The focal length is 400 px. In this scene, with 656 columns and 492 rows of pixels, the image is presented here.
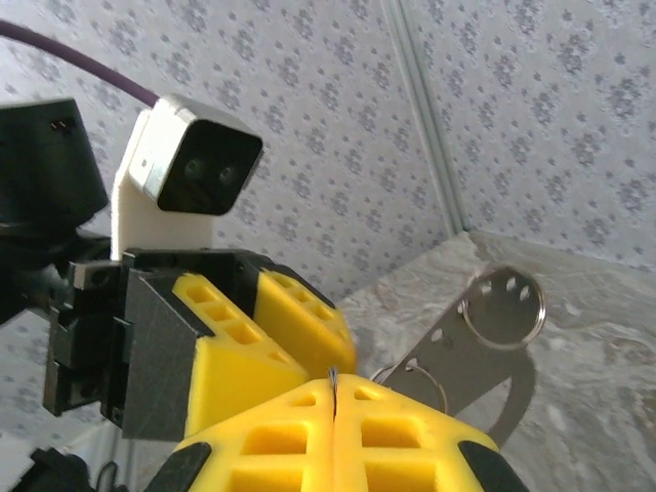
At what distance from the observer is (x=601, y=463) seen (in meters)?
0.343

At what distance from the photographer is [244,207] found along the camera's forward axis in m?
0.731

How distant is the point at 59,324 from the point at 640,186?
636 millimetres

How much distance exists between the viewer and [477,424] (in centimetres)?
42.2

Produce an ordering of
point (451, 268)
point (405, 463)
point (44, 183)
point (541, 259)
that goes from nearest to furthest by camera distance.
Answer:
point (405, 463) < point (44, 183) < point (541, 259) < point (451, 268)

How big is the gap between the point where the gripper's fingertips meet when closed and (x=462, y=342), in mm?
50

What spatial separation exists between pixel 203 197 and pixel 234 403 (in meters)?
0.088

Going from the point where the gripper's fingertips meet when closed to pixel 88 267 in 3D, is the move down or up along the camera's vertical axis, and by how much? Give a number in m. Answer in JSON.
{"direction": "up", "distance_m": 0.028}

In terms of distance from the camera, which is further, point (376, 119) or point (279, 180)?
point (376, 119)

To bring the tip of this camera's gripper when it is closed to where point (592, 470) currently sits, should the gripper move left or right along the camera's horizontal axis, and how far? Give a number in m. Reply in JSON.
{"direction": "right", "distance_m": 0.225}

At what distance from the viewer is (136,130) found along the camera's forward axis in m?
0.158

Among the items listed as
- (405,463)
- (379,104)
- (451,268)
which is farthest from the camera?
(379,104)

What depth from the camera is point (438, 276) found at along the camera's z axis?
0.726m

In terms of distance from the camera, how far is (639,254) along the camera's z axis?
56.1cm

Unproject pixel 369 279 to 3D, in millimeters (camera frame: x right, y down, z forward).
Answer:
(86, 71, 862)

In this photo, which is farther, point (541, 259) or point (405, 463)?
point (541, 259)

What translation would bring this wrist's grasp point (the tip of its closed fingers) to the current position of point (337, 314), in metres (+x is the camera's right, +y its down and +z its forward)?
(0.003, -0.004, 0.092)

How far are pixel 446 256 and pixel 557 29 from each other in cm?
40.9

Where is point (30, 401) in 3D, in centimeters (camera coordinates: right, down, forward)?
(-49.9, 25.8, 66.1)

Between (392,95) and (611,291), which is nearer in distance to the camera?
(611,291)

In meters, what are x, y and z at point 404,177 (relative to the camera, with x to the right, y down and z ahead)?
(0.158, -0.145, 0.844)

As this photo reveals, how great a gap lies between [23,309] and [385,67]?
2.405ft

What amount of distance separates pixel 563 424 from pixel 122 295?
416 mm

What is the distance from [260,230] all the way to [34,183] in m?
0.568

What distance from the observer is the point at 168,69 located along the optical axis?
2.099 ft

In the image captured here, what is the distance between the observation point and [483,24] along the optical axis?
620 millimetres

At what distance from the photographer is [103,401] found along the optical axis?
15.6cm
